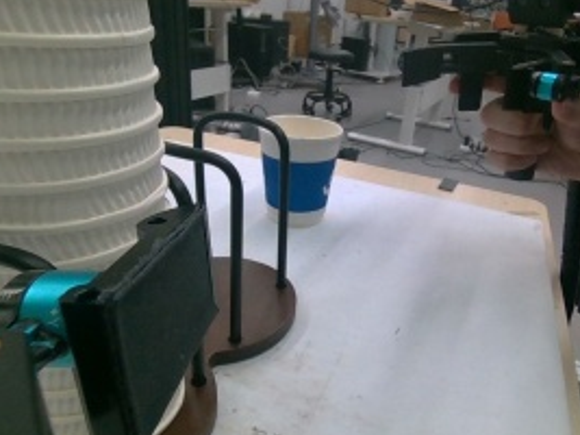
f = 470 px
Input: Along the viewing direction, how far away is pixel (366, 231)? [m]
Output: 0.462 metres
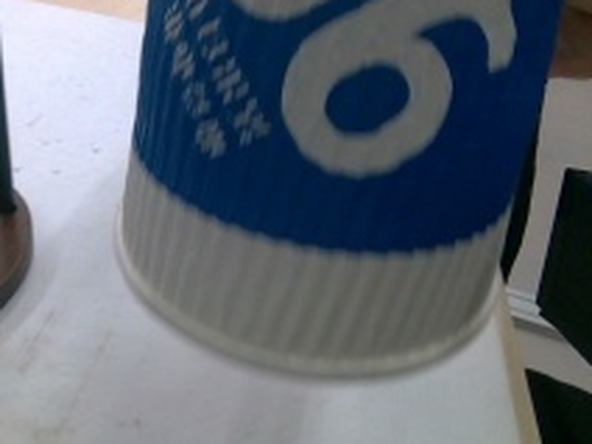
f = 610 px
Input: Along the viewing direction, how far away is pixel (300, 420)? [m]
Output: 0.203 metres
